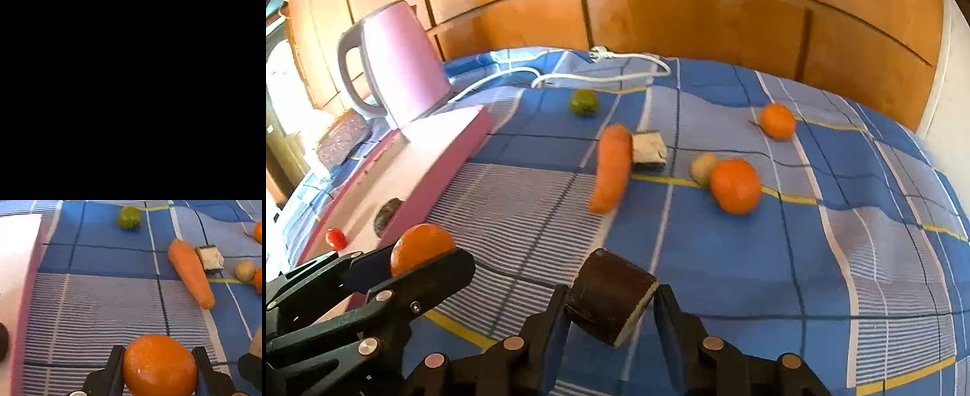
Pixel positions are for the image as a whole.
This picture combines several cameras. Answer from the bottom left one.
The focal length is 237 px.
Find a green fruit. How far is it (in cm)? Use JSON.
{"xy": [128, 218], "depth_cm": 29.6}
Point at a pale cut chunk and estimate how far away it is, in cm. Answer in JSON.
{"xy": [209, 258], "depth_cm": 25.4}
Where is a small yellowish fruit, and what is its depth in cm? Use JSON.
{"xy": [244, 270], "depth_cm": 26.1}
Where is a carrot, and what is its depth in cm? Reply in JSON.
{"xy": [191, 272], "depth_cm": 23.5}
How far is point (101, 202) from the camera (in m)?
0.334
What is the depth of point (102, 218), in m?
0.312
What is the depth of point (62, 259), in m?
0.244
